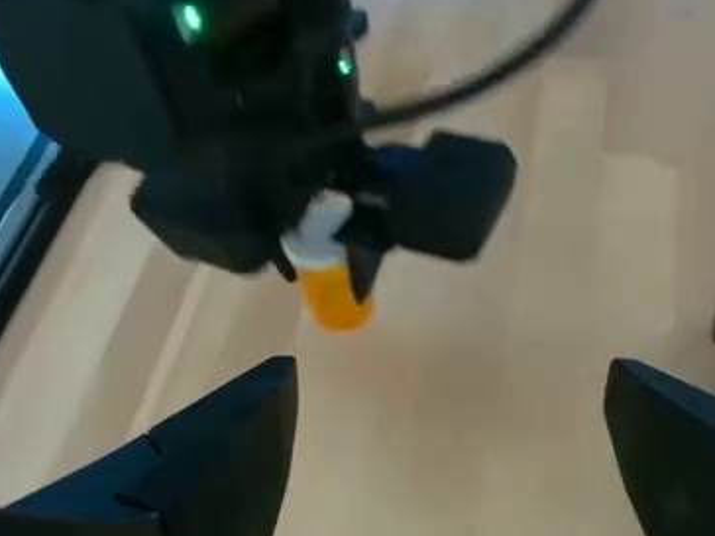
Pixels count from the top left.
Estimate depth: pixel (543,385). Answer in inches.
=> 14.3 in
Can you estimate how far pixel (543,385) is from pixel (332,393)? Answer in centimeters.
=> 12.8 cm
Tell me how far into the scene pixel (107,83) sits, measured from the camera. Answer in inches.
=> 7.0 in
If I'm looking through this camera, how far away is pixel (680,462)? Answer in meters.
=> 0.081 m
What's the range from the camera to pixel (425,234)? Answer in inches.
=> 9.9 in
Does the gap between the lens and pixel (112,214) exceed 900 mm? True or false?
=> false
